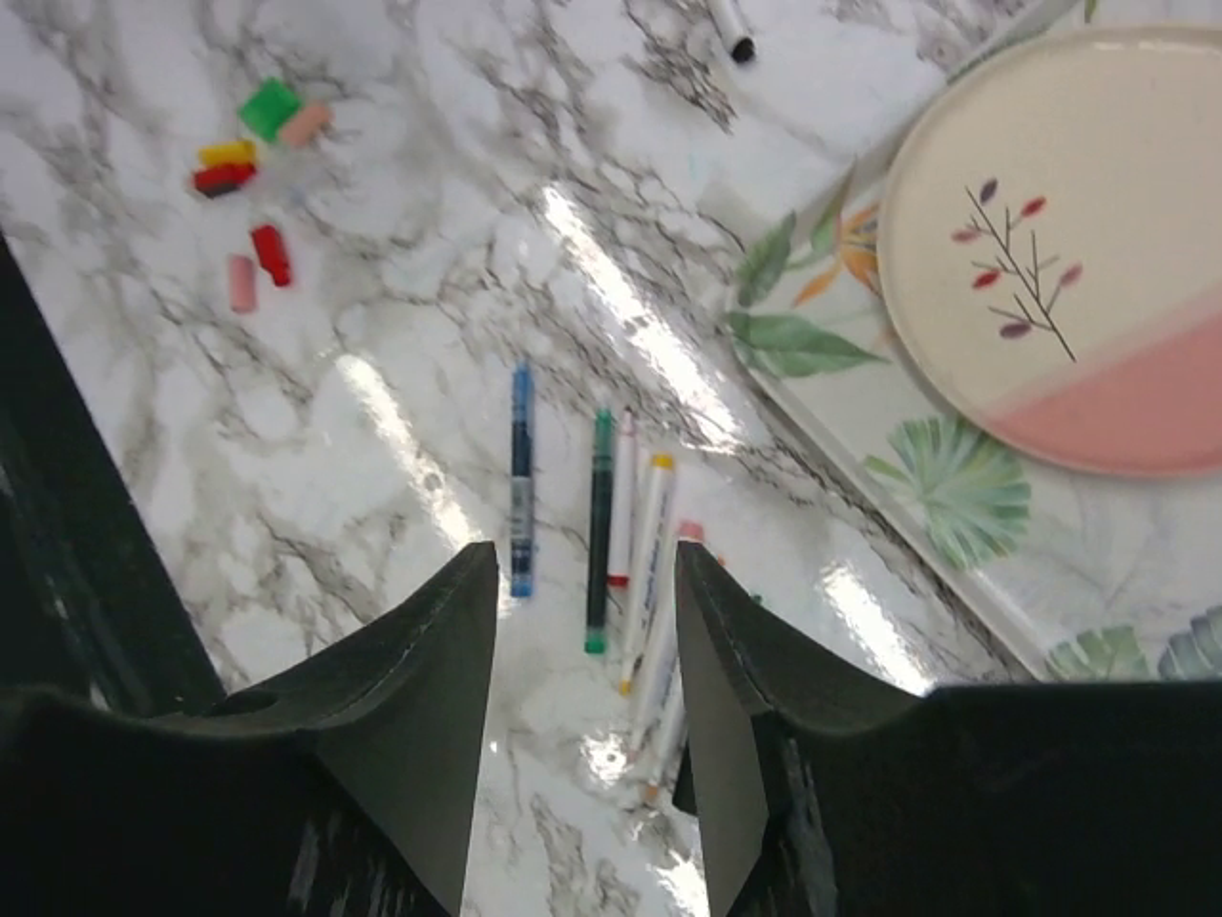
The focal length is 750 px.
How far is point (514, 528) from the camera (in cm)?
36.0
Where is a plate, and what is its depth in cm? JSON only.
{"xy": [1051, 224], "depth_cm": 33.2}
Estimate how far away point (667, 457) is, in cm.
35.8
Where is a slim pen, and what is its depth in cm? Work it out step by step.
Pixel: (604, 425)
Edges: (593, 654), (606, 410)
Span in the image = √((606 − 593)² + (654 − 410)²) = 244 px
True span ≈ 11.5 cm
Depth = focal length × true span ÷ span in the image = 750 × 11.5 ÷ 244 = 35.3 cm
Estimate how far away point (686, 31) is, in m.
0.393
